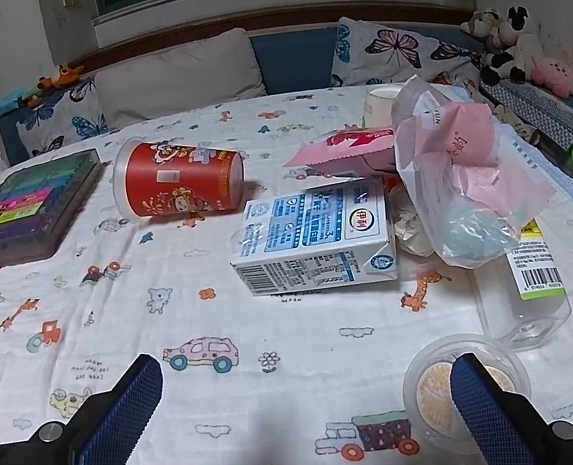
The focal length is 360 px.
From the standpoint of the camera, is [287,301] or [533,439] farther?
[287,301]

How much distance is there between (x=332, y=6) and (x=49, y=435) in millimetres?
1755

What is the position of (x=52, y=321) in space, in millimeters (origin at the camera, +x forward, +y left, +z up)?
(264, 212, -75)

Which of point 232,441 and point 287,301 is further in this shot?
point 287,301

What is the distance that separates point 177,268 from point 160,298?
34 mm

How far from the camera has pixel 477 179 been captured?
0.658 ft

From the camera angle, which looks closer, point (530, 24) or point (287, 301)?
point (287, 301)

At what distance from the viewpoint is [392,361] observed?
0.205 meters

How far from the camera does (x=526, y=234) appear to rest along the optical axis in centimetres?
18.6

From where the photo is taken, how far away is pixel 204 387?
206mm

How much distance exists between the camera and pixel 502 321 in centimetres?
18.6

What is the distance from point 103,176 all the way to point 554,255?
56.7cm

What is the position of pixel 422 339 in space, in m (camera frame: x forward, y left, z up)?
(0.213, -0.088, -0.069)

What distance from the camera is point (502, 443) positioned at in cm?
6.4

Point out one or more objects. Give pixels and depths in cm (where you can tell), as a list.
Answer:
- blue-and-white milk carton (316, 240): 22.5 cm
- cartoon-print tablecloth (246, 419): 18.6 cm
- tipped red paper cup (180, 186): 31.9 cm
- round cup (443, 396)

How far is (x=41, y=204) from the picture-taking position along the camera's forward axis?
14.11 inches

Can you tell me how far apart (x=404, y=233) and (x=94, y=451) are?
22.3 centimetres

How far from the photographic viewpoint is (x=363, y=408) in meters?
0.183
